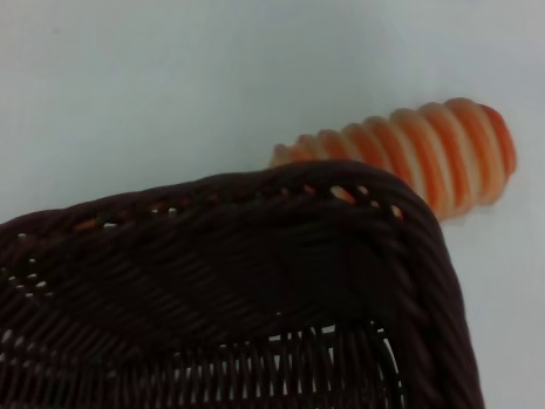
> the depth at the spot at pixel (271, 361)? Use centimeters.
32.5 centimeters
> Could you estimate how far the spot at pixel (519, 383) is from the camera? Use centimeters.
38.2 centimeters
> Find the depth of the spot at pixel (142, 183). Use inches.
14.0 inches
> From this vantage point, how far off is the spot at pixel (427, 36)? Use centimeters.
44.6 centimeters
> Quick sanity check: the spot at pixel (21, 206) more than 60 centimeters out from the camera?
No
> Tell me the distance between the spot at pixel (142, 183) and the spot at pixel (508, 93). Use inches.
9.5 inches
